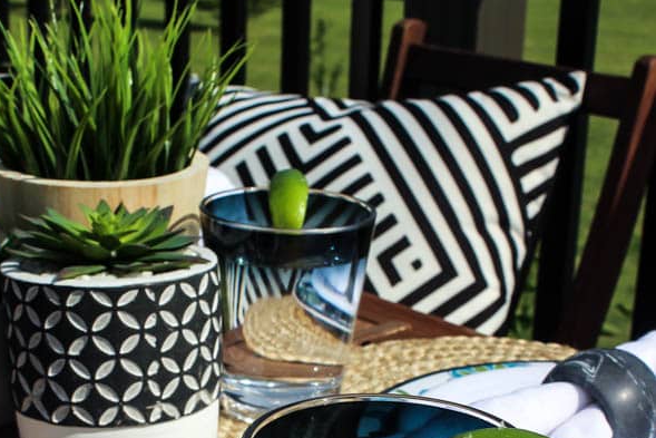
The z-distance from the camera to the surface at (x=205, y=312) is 96.8 centimeters.
The z-distance from the camera to the black and white patterned planter near (x=115, y=361) is 94.6 centimeters.
The z-distance from the camera to the surface at (x=38, y=286) is 93.3 centimeters.
The z-distance from the camera to the surface at (x=121, y=191) is 100.7 centimeters.
The z-distance from the camera to the surface at (x=110, y=286) is 93.2 centimeters.
The vector from the black and white patterned planter near (x=115, y=361) to the surface at (x=205, y=312) has a length of 5.7 centimeters.
